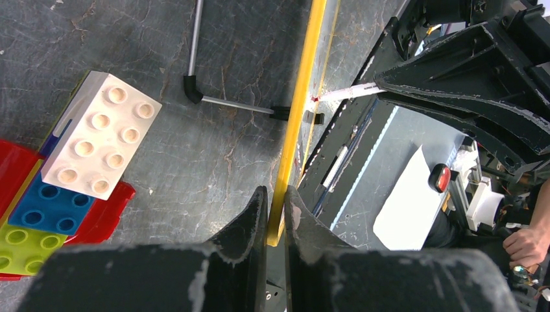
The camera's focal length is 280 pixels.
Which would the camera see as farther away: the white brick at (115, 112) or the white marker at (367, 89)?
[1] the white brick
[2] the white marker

[2]

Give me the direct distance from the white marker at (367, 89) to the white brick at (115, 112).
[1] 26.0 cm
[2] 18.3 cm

[2]

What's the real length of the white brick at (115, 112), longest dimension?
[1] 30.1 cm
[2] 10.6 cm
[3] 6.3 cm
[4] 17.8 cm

[3]

